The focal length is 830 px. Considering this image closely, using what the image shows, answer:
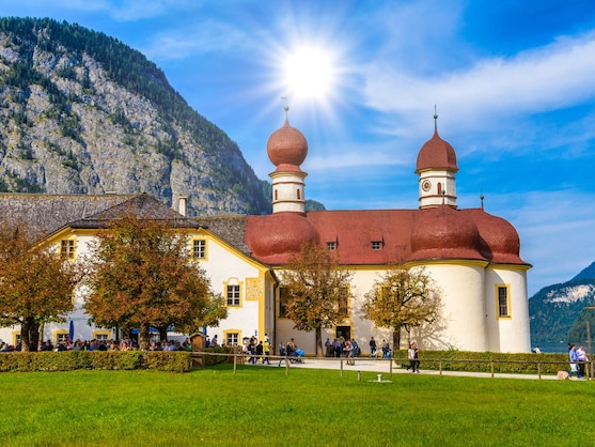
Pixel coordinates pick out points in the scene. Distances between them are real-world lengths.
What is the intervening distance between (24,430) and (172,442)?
3.58 metres

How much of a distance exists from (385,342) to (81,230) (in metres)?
22.2

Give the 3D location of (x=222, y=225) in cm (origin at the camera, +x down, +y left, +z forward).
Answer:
(12, 570, 6375)

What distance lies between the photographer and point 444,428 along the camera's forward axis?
18.4 meters

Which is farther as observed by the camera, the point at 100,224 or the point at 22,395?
the point at 100,224

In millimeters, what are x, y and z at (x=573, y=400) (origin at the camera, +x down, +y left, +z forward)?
(5428, -8462, 25534)

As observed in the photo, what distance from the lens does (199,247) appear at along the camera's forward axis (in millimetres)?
53916

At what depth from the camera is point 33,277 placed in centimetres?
3747

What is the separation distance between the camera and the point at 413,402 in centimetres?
2356

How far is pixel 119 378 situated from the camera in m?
30.4

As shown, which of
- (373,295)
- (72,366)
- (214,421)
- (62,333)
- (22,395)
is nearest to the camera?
(214,421)

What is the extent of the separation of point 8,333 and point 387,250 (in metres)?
27.1

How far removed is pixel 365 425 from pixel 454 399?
7.12 meters

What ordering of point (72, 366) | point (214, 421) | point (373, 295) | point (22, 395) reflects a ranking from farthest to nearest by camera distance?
point (373, 295), point (72, 366), point (22, 395), point (214, 421)

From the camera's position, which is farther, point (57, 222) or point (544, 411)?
point (57, 222)

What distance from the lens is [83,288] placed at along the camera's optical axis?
50048mm

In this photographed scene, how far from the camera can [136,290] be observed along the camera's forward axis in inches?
1460

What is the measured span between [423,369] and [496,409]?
2172 centimetres

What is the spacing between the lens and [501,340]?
58472 millimetres

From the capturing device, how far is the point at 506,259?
6003cm

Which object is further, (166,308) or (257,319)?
(257,319)

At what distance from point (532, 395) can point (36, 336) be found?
2497 centimetres

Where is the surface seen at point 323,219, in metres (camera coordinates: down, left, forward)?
(-0.29, -2.01, 65.29)
